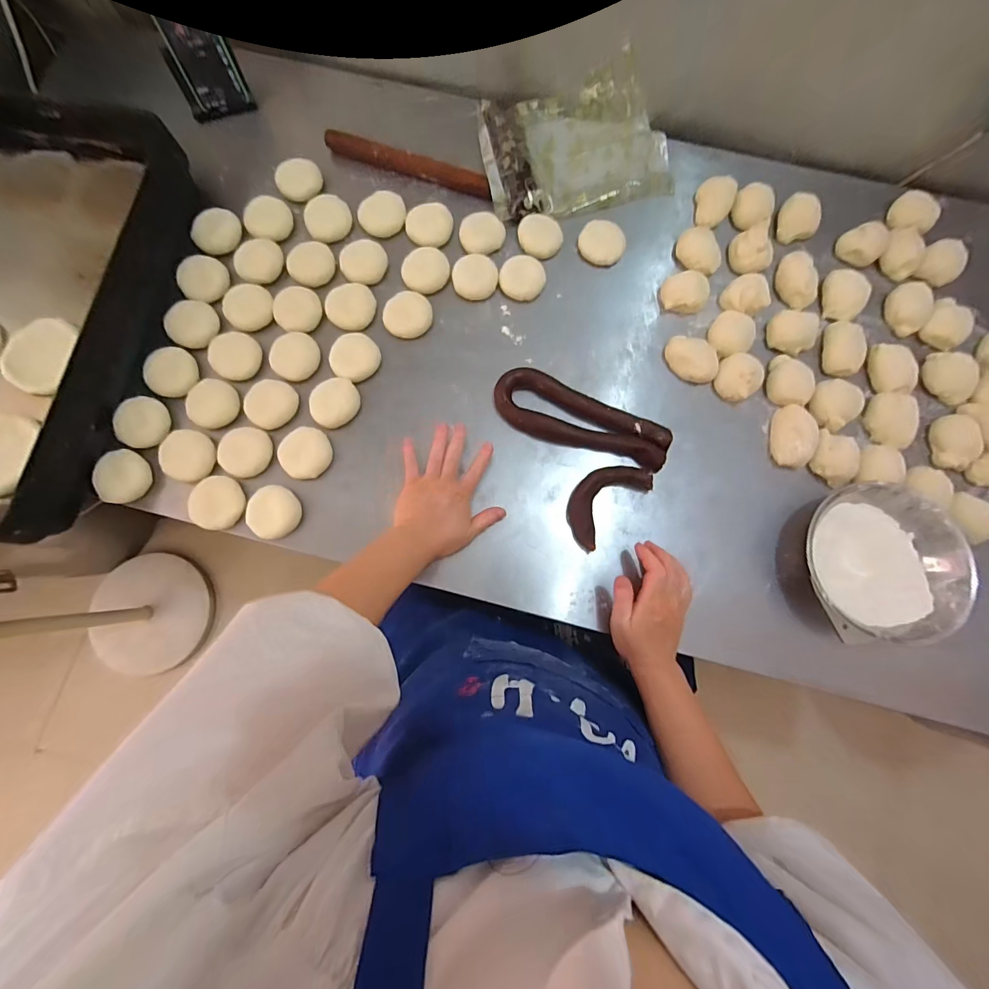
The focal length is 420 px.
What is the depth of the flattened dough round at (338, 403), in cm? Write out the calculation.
Edges: (308, 403), (361, 403)
True span ≈ 7.2 cm
Apparent span = 361 − 308 = 53 px
Distance from the camera = focal length × true span / apparent span = 420 × 7.2 / 53 = 57.1 cm
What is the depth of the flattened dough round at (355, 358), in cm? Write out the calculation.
Edges: (328, 358), (381, 358)
True span ≈ 7.5 cm
Apparent span = 381 − 328 = 53 px
Distance from the camera = focal length × true span / apparent span = 420 × 7.5 / 53 = 59.4 cm
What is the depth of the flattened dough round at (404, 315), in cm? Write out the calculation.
Edges: (381, 315), (433, 315)
True span ≈ 7.4 cm
Apparent span = 433 − 381 = 52 px
Distance from the camera = focal length × true span / apparent span = 420 × 7.4 / 52 = 59.8 cm
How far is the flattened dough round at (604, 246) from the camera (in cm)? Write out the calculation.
Edges: (577, 243), (626, 243)
True span ≈ 7.4 cm
Apparent span = 626 − 577 = 49 px
Distance from the camera = focal length × true span / apparent span = 420 × 7.4 / 49 = 63.4 cm
